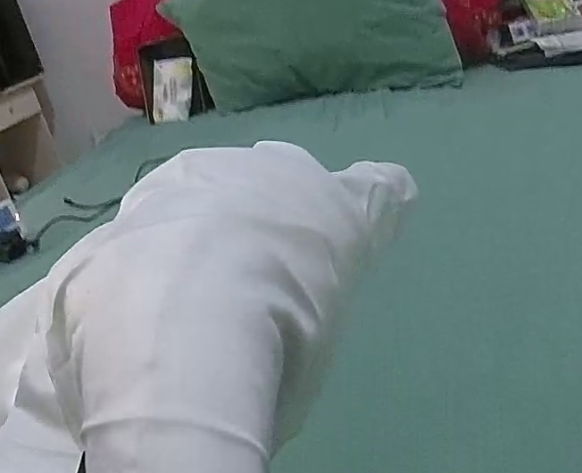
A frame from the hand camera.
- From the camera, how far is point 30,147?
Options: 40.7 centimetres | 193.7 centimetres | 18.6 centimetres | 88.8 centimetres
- 193.7 centimetres
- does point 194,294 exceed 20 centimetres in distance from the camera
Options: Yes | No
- No
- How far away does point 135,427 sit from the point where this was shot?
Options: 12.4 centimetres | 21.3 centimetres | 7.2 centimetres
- 7.2 centimetres
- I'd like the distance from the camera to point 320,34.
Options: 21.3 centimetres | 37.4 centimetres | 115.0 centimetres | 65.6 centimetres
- 115.0 centimetres
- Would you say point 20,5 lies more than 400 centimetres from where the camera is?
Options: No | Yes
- No
